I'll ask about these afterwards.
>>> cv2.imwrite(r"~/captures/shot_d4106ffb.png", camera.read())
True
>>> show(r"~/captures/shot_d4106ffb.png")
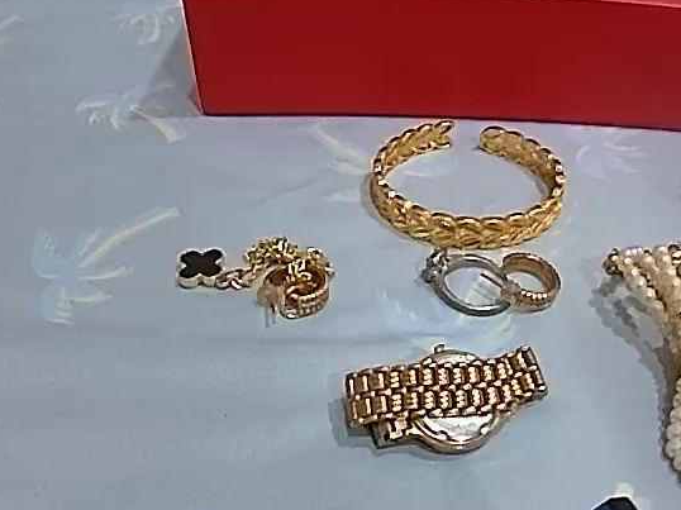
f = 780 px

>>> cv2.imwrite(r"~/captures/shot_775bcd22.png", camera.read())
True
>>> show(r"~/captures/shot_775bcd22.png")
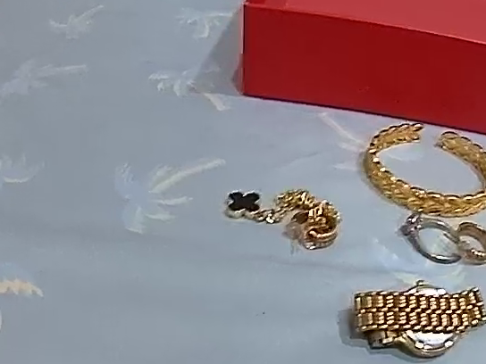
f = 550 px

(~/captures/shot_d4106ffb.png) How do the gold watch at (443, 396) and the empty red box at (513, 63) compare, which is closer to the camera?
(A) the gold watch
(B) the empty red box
(A)
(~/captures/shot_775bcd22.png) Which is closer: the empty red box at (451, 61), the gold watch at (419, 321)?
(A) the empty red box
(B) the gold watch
(B)
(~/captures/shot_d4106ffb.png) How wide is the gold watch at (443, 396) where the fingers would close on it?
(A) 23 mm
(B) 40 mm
(A)
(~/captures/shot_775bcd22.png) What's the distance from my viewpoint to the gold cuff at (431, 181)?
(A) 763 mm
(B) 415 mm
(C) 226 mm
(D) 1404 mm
(C)
